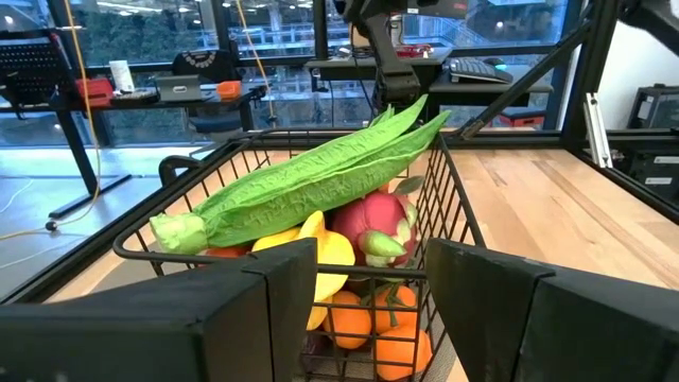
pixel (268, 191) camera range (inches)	10.3
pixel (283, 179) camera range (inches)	10.8
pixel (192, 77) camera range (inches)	78.2
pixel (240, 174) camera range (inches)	26.9
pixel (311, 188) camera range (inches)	11.0
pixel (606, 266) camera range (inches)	15.2
